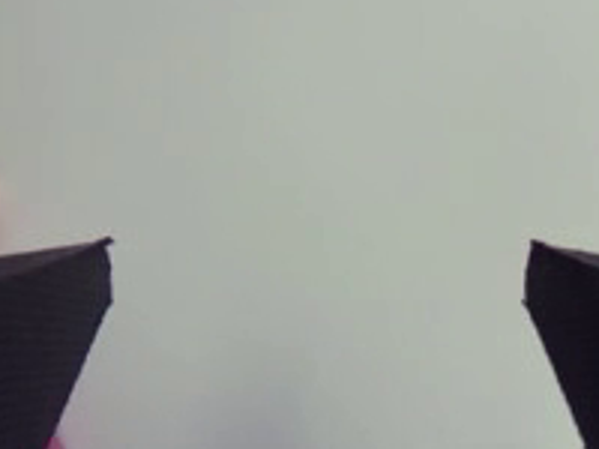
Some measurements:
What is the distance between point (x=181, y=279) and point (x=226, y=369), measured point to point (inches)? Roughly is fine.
2
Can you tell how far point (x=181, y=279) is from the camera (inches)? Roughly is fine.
11
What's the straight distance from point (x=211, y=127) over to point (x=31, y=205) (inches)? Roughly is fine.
4
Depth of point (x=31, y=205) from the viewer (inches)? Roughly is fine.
13
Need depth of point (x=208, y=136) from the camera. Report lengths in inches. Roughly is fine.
12
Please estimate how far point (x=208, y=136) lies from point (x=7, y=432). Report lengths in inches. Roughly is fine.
9
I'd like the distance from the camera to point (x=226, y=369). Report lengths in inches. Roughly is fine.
11
